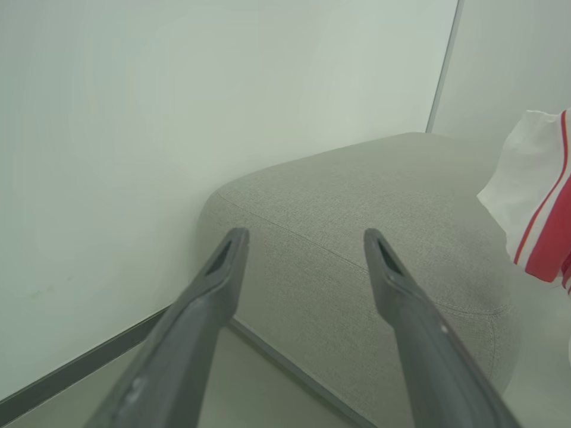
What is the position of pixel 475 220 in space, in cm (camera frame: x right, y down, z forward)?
(32.3, 1.2, 46.5)

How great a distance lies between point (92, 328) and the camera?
545 mm

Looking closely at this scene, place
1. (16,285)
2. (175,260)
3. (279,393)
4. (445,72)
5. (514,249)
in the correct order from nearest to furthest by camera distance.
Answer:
1. (514,249)
2. (16,285)
3. (279,393)
4. (175,260)
5. (445,72)

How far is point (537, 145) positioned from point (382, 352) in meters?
0.296

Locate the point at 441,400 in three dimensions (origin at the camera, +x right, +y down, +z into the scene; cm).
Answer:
(3.6, 4.3, 6.1)

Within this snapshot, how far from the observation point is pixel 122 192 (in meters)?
0.510

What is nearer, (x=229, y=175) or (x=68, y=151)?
(x=68, y=151)

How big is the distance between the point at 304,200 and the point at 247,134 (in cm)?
26.6

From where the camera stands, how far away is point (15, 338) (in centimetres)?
44.9

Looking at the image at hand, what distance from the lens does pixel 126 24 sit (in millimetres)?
430

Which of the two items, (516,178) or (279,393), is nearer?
(516,178)

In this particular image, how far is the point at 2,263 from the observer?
411 millimetres

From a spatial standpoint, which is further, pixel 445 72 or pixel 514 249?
pixel 445 72

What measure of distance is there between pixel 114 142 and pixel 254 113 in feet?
0.997

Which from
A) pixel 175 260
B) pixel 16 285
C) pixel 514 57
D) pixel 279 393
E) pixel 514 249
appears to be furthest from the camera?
pixel 514 57

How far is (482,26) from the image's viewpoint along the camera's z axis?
1.313 m

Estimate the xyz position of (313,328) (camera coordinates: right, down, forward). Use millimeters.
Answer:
(42, 173, 422)

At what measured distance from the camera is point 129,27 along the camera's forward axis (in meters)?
0.433

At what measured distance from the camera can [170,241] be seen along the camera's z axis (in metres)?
0.618

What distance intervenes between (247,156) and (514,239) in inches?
21.86

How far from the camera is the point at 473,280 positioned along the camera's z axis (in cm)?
34.8

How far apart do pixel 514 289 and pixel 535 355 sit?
1.773ft

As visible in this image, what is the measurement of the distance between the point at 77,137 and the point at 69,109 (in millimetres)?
40
